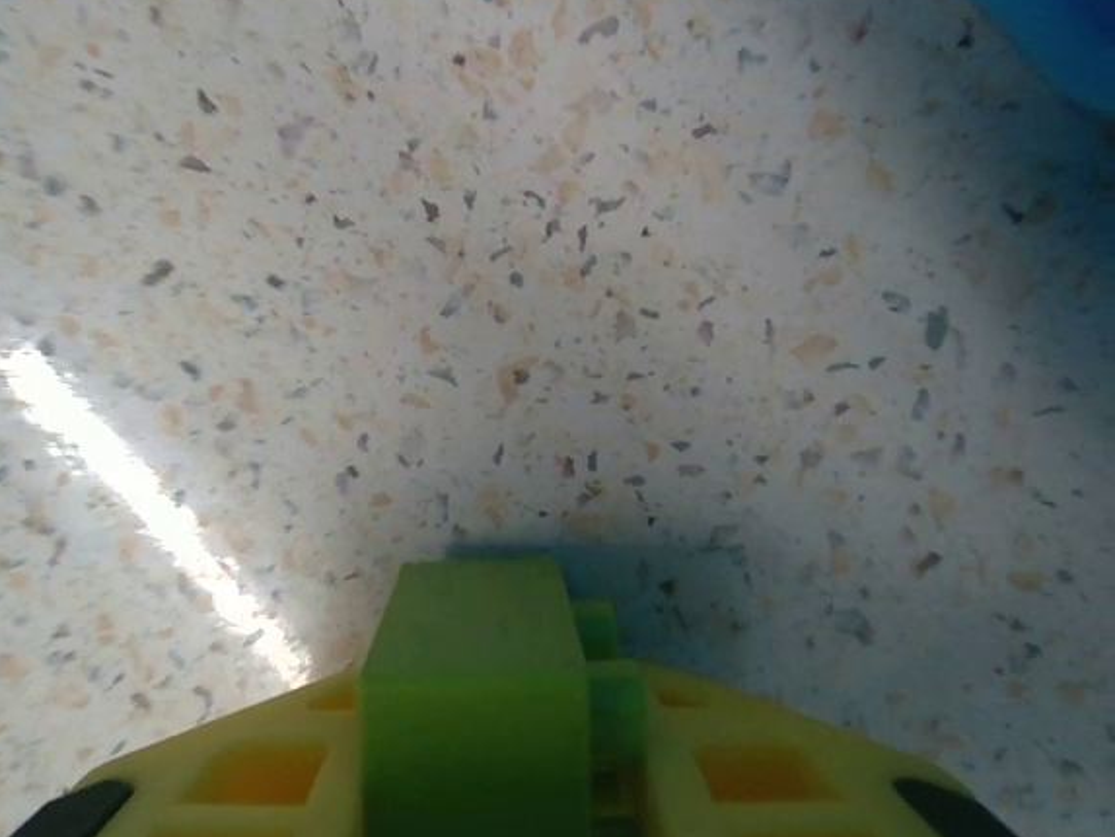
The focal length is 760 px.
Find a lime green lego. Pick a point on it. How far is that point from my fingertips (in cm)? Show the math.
Where the fingertips would meet: at (506, 699), depth ≈ 9.3 cm
Lime green lego: at (464, 691), depth ≈ 6.4 cm
Ahead = object depth - fingertip depth = 6.4 - 9.3 = -2.9 cm
Right of the fingertips ≈ -0.4 cm
Down from the fingertips ≈ -1.1 cm
Total distance = √(ahead² + right² + down²) = √((-2.9)² + (-0.4)² + (-1.1)²) = 3.1 cm
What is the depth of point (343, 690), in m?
0.08
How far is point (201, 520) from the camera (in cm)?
10.0
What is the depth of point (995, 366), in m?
0.09
